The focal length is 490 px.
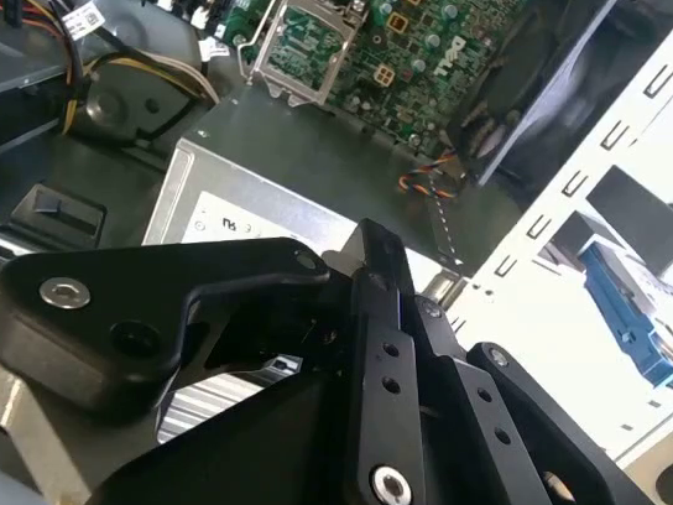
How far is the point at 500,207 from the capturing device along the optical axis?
0.23m

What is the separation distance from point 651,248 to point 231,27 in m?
0.28

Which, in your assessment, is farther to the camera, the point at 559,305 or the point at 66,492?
the point at 559,305

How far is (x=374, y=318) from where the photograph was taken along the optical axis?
0.325 feet

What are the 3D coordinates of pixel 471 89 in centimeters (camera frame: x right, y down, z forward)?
(7.8, -9.3, 27.9)

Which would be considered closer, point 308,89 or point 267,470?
point 267,470

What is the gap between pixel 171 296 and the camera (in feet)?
0.27

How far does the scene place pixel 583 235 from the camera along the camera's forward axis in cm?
35.1

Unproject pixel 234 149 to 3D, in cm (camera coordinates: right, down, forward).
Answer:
(-4.5, -4.6, 22.1)

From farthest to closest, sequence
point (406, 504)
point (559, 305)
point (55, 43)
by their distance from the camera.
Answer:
point (559, 305)
point (55, 43)
point (406, 504)

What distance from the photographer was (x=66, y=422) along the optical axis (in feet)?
0.22

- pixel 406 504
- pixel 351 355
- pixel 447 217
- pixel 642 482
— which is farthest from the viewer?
pixel 642 482

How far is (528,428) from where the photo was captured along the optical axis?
0.10 meters

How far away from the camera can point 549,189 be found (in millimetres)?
191

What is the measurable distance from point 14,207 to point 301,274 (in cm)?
20.7

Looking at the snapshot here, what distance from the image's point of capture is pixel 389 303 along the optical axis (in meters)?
0.11

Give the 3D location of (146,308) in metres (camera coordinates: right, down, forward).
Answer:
(-0.029, 0.009, 0.077)

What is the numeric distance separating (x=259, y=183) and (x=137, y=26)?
190 millimetres

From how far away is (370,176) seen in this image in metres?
0.28

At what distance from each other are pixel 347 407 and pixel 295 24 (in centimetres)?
29.2

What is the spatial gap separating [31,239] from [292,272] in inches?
7.14

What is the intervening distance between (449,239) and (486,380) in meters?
0.17

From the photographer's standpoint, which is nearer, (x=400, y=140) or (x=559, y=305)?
(x=400, y=140)
